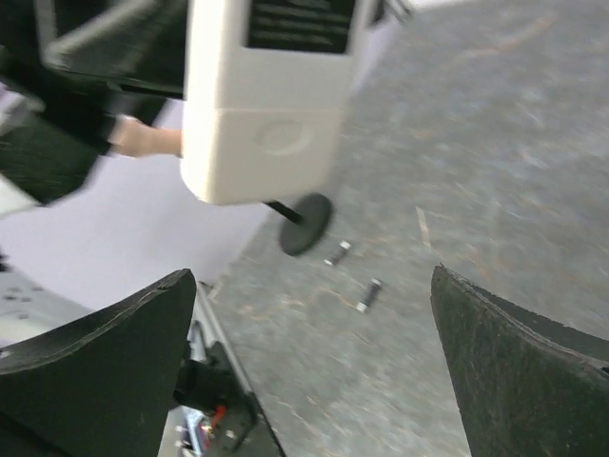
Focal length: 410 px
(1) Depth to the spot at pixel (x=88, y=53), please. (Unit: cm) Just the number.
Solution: 13.6
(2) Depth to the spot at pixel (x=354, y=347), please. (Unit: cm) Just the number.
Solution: 48.4
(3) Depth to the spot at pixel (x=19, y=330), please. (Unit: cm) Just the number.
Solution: 42.8
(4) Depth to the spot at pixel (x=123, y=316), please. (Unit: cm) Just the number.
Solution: 9.8
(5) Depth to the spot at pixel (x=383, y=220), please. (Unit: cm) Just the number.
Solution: 56.0
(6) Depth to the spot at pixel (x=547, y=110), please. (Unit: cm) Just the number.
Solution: 45.2
